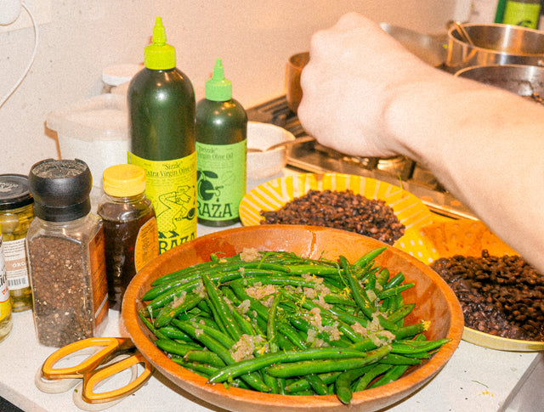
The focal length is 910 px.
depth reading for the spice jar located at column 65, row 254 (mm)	923
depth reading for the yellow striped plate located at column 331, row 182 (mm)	1283
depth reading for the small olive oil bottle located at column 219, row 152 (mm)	1126
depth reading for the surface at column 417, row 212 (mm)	1199
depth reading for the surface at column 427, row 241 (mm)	1106
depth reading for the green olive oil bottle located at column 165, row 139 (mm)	1010
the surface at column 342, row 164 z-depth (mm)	1374
